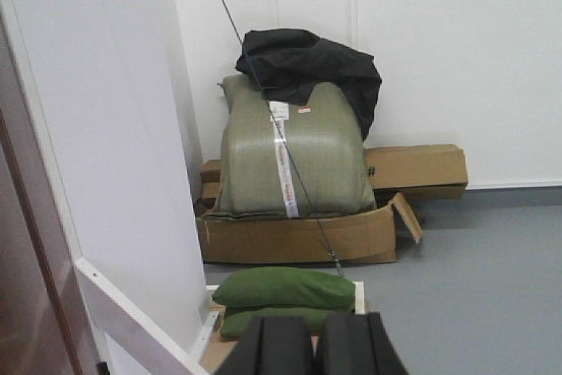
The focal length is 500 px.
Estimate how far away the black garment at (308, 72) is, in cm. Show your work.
Physical size: about 59.7 cm
Opposite edges: (243, 46), (376, 100)
Size in pixels = sqrt((376 - 243)^2 + (100 - 46)^2) = 144 px
Depth = focal length * physical size / size in pixels = 500 * 59.7 / 144 = 207.3 cm
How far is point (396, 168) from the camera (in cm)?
216.9
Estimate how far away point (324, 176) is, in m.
1.89
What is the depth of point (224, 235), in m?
2.02
